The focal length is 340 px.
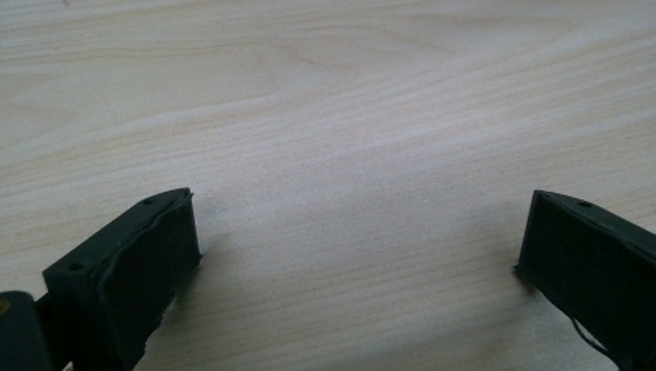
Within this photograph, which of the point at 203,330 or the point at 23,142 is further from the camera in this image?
the point at 23,142

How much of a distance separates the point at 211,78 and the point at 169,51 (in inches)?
0.95

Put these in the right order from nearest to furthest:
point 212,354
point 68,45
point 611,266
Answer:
point 611,266 → point 212,354 → point 68,45

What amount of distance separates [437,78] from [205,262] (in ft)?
0.348

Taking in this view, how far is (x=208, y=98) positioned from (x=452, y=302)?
4.24 inches

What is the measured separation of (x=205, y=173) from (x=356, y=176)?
0.164 ft

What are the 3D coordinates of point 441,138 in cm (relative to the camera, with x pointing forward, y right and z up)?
(11.7, 4.0, 1.7)

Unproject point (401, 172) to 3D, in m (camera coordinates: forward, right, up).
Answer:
(0.111, 0.024, 0.005)

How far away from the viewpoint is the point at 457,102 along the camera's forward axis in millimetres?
124

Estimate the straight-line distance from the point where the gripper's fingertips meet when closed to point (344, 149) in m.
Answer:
0.021

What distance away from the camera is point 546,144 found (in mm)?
116

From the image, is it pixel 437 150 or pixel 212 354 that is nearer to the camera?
pixel 212 354

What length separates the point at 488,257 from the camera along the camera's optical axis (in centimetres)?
9.9

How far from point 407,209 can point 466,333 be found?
0.124ft

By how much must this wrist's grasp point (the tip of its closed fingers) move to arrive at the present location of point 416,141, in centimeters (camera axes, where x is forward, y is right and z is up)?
(0.3, 2.1, 2.3)

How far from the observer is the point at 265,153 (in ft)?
0.375

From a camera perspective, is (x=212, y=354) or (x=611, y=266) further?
(x=212, y=354)

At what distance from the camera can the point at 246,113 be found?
122mm

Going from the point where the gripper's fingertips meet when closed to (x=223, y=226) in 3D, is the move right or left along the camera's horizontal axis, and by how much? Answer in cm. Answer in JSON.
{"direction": "left", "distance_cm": 4.2}

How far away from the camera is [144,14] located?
0.147m

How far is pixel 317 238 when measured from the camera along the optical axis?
0.333ft

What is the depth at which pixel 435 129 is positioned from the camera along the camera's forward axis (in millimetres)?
119

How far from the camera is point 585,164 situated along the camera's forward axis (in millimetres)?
112

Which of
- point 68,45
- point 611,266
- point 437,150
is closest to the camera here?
point 611,266

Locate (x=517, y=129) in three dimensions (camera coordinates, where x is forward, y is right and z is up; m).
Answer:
(0.119, 0.067, 0.020)

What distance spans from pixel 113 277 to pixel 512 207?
10.7 cm

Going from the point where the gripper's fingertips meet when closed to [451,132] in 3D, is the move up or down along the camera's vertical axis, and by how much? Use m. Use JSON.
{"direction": "up", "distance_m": 0.026}
